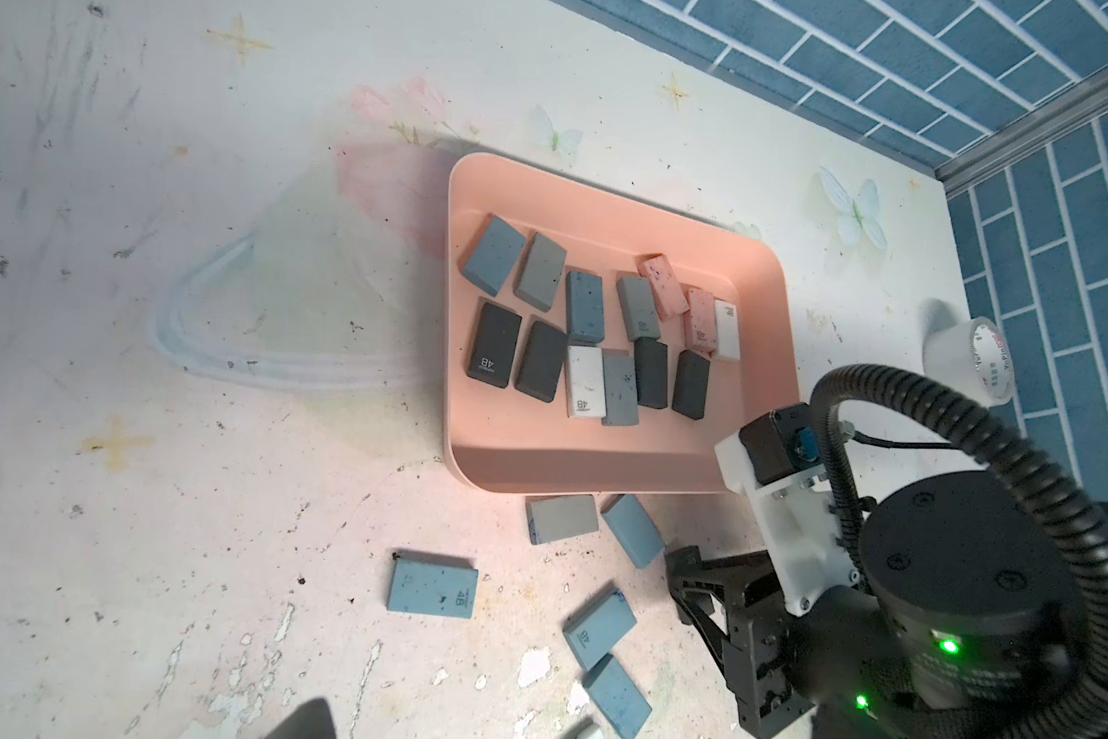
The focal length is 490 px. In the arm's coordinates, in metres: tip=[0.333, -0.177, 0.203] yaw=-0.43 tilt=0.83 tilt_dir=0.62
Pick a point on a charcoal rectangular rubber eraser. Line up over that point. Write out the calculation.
Charcoal rectangular rubber eraser: at (543, 355)
Where the gripper would land: (403, 608)
Error right in the image ≈ 0.073 m
Error up in the image ≈ 0.139 m
Image right, in the arm's axes = (cos(yaw), sin(yaw)) = (cos(-0.43), sin(-0.43)) = (0.909, -0.417)
Image up, in the arm's axes = (-sin(yaw), cos(yaw)) = (0.417, 0.909)
Move = error right · image right + error up · image up = 0.073 · (0.909, -0.417) + 0.139 · (0.417, 0.909) = (0.124, 0.096) m
Target = tip + move = (0.333, -0.177) + (0.124, 0.096) = (0.457, -0.081) m
Length of the move = √(0.124² + 0.096²) = 0.157 m
Lined up before the move (within 0.02 m)? 0.157 ≥ 0.02, so no
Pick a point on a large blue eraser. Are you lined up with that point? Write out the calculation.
Large blue eraser: at (432, 590)
Where the gripper would land: (403, 608)
Error right in the image ≈ 0.013 m
Error up in the image ≈ 0.008 m
Image right, in the arm's axes = (cos(yaw), sin(yaw)) = (cos(-0.43), sin(-0.43)) = (0.909, -0.417)
Image up, in the arm's axes = (-sin(yaw), cos(yaw)) = (0.417, 0.909)
Move = error right · image right + error up · image up = 0.013 · (0.909, -0.417) + 0.008 · (0.417, 0.909) = (0.015, 0.002) m
Target = tip + move = (0.333, -0.177) + (0.015, 0.002) = (0.348, -0.175) m
Length of the move = √(0.015² + 0.002²) = 0.015 m
Lined up (within 0.02 m)? 0.015 < 0.02, so yes
